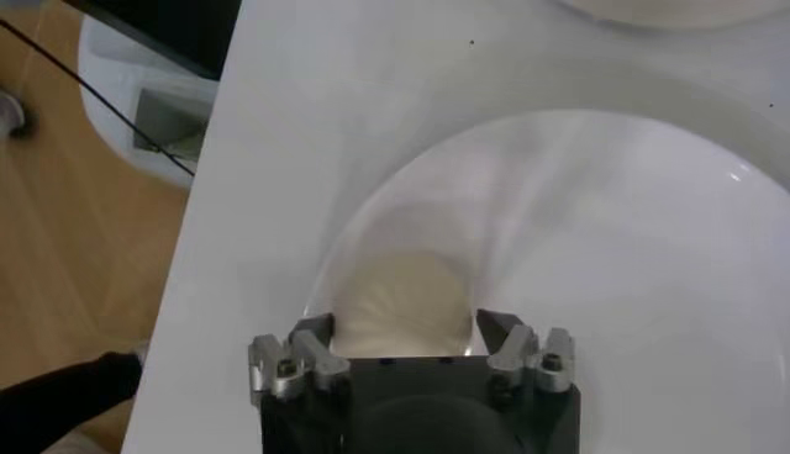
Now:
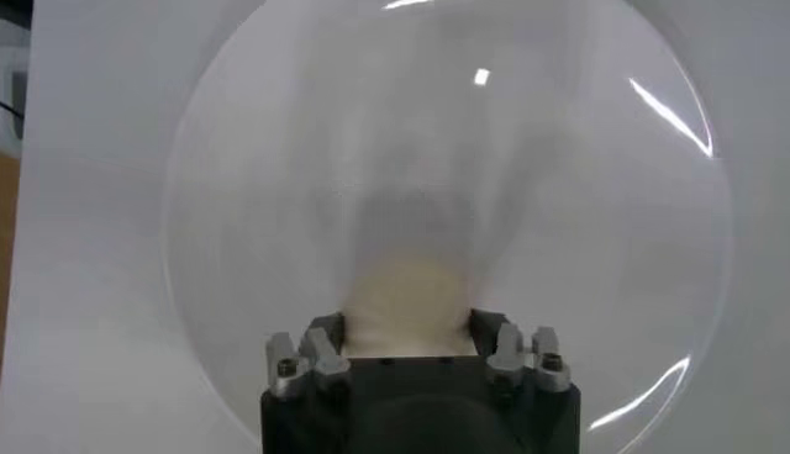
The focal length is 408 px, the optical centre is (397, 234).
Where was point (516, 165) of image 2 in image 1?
[641, 335]
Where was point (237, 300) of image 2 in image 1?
hidden
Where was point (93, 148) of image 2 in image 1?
[238, 245]
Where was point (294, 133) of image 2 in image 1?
hidden
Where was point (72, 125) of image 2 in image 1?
[224, 220]
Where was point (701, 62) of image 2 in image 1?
out of view
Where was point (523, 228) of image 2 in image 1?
[639, 400]
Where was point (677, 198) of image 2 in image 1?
out of view
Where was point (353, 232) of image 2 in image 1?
hidden
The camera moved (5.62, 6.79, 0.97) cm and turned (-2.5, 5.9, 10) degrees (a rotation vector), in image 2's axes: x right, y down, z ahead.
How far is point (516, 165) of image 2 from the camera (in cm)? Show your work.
Same point in image 1: (641, 335)
Lens distortion: small
With the camera's turn undone = (641, 335) rotated by (2.5, -5.9, -10) degrees = (597, 274)
Parallax in y = 274 - 165 = 109 px
Pixels from centre = 274 - 234 = 40 px
Depth = (focal length * move down - pixels from centre * move ahead) / parallax = (408 * 6.79 - 40 * 0.97) / 109 = (2770.32 - 38.8) / 109 = 2731.52 / 109 = 25.1 cm
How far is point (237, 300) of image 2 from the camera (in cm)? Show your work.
Same point in image 1: hidden, so can't triangulate
Depth by eye: about 23.7 cm
